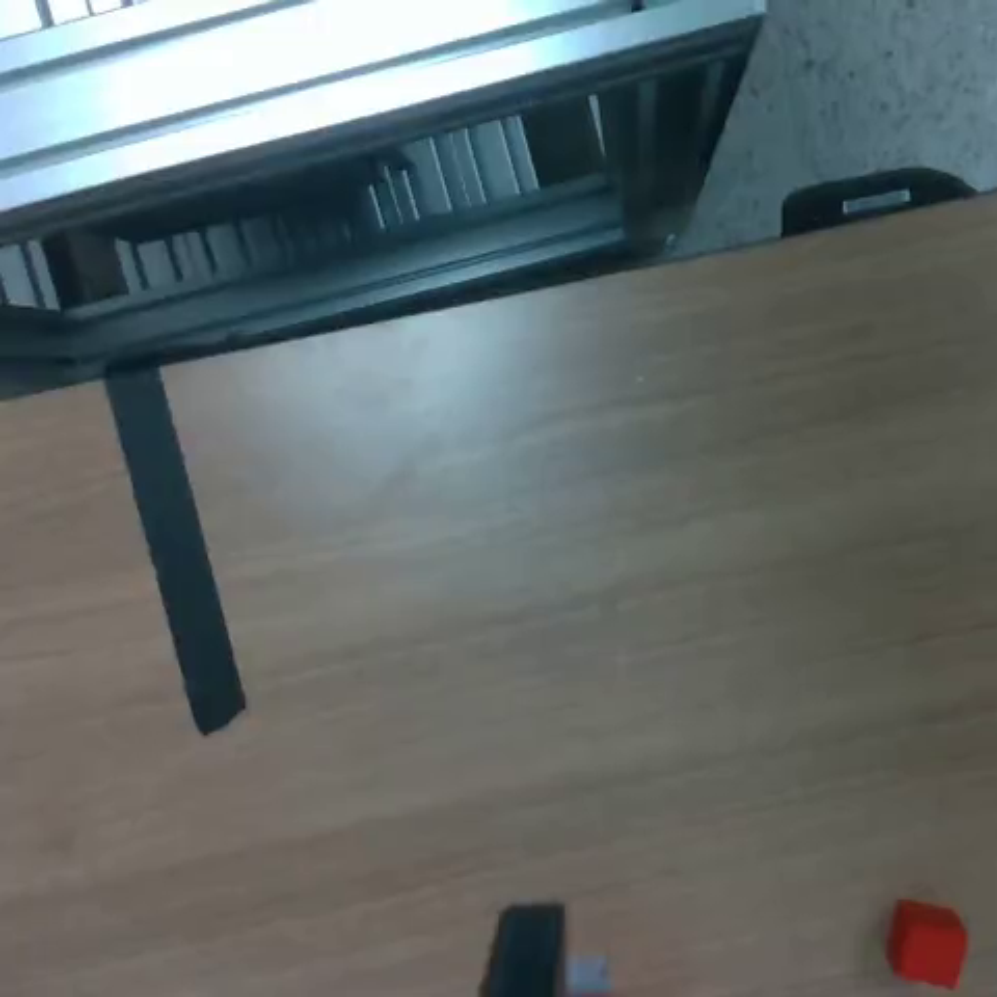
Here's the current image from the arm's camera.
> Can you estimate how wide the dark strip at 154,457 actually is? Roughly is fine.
2 centimeters
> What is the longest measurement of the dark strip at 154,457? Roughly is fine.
16 centimeters
